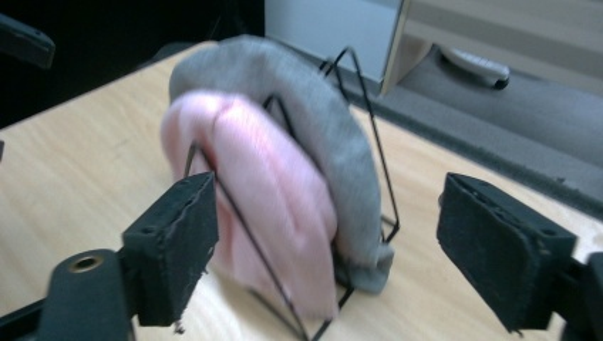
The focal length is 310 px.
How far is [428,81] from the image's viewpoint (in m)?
1.628

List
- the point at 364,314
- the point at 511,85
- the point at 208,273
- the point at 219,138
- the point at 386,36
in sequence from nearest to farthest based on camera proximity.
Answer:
the point at 219,138 → the point at 364,314 → the point at 208,273 → the point at 386,36 → the point at 511,85

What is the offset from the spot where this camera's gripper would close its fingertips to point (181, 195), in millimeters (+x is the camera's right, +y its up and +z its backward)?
(-40, 2, 33)

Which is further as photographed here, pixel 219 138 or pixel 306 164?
pixel 306 164

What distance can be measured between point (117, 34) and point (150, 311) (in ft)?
5.452

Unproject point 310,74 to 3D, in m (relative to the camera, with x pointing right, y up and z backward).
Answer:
(0.007, 0.061, -0.194)

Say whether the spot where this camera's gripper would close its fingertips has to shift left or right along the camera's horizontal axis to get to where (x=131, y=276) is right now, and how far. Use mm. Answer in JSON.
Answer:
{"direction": "left", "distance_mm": 43}

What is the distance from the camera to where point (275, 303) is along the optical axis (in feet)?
0.937

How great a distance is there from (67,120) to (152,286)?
1.652 feet

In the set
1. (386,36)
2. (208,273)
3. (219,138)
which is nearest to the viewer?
(219,138)

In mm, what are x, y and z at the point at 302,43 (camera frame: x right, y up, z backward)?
(11, 687, -1651)

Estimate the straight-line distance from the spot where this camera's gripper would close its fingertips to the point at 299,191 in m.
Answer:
0.058

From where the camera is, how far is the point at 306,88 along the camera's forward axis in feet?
0.627

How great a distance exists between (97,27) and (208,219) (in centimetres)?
159.4

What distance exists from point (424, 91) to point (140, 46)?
1.428m

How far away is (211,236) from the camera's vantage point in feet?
0.294

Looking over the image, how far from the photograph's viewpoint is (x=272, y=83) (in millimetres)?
197

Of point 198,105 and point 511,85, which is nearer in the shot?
point 198,105

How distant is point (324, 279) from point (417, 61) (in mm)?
1770

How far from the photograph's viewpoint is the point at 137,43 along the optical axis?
4.839 ft

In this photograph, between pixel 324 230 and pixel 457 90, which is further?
pixel 457 90

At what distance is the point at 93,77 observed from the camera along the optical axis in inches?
54.76

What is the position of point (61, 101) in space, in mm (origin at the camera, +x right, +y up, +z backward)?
(-1045, 306, -1341)

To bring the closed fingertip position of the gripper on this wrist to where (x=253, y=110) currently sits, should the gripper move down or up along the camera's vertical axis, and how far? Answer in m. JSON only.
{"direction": "up", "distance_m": 0.044}

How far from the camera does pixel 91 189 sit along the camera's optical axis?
36.6cm

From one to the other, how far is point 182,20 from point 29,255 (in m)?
1.606

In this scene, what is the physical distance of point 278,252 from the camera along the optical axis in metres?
0.196
